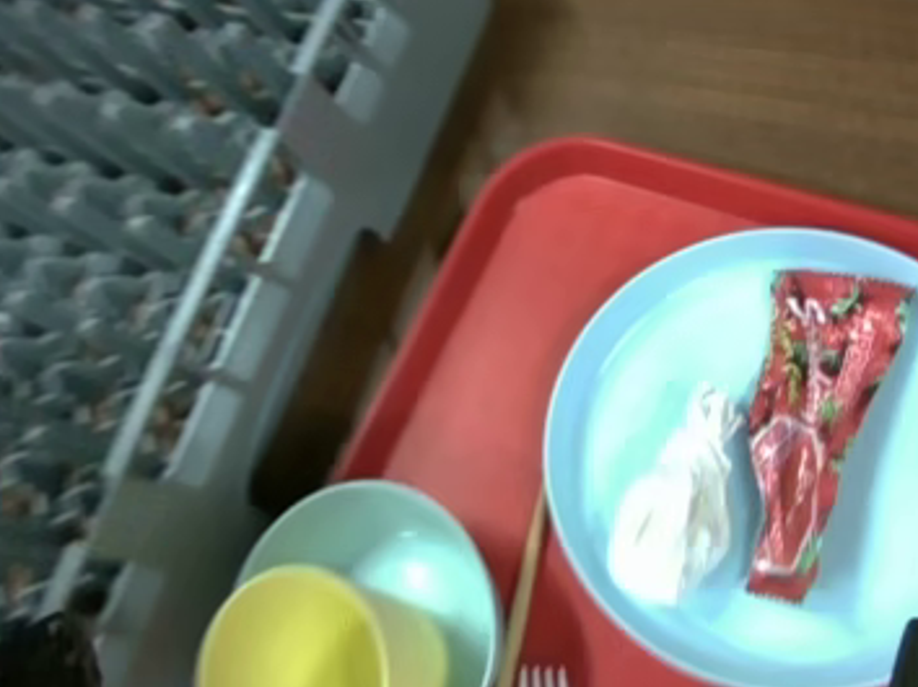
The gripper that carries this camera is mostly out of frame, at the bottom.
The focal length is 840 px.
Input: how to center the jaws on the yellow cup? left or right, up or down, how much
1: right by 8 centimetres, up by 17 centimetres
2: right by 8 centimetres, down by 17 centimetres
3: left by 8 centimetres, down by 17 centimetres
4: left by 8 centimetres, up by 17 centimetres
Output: 3: left by 8 centimetres, down by 17 centimetres
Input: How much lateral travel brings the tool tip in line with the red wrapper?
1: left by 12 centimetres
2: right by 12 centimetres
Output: 2: right by 12 centimetres
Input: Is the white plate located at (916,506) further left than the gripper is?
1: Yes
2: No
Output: 2: No
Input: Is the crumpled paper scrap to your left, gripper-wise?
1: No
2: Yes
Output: 1: No
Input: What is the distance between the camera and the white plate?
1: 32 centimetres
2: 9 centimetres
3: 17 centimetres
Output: 1: 32 centimetres
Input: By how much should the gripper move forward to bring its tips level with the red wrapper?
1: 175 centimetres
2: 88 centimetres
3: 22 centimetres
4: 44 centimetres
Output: 3: 22 centimetres
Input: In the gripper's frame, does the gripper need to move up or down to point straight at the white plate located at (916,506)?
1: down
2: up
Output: 1: down
